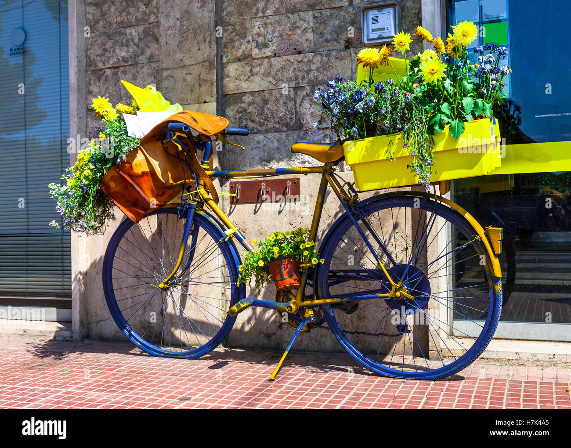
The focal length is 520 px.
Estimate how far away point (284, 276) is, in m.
3.498
